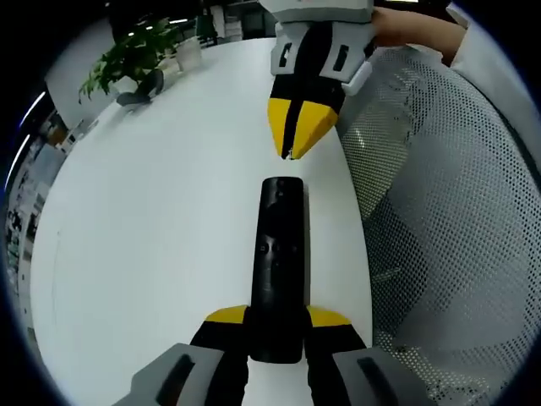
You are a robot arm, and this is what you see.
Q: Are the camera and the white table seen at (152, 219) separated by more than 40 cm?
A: no
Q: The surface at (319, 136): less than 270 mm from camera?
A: yes
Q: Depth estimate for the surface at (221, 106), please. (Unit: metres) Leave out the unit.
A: 0.265
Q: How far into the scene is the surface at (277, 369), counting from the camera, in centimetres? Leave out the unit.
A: 11.2
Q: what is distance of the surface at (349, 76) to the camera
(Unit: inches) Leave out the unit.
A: 3.6
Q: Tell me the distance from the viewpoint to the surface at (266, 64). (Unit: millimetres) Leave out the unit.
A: 374
